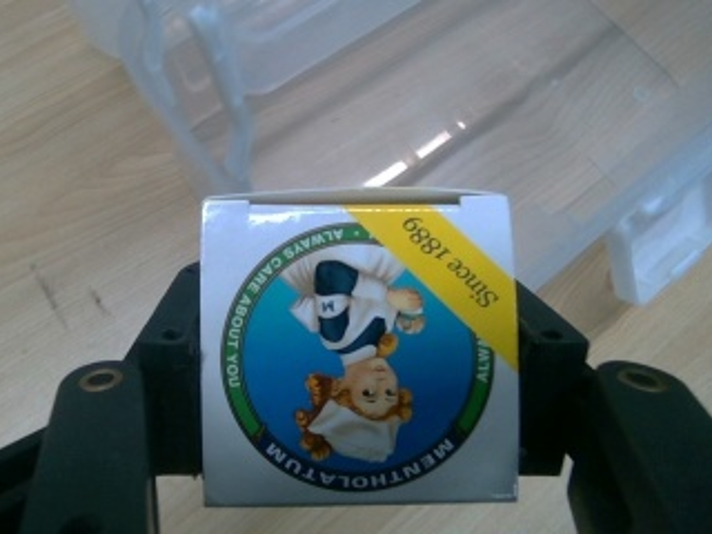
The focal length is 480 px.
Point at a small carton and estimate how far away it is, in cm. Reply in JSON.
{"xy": [361, 397], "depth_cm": 7.5}
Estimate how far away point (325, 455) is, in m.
0.076
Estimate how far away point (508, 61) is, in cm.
31.5
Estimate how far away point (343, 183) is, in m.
0.284
